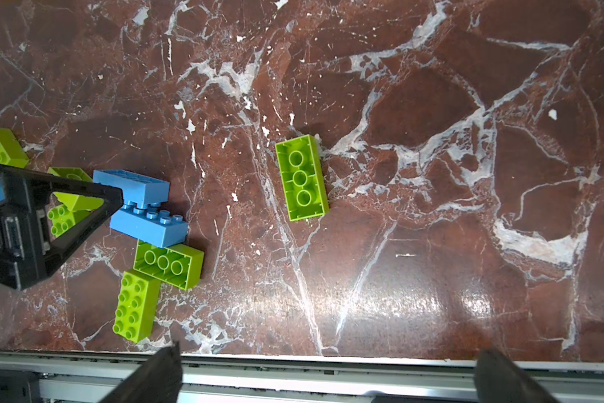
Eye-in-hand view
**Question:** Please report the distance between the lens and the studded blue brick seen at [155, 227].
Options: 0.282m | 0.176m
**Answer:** 0.282m

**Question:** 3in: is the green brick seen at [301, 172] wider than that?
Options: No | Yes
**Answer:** No

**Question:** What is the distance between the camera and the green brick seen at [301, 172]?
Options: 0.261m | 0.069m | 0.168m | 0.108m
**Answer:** 0.261m

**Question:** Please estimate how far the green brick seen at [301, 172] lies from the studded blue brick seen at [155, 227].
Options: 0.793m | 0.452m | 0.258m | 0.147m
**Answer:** 0.147m

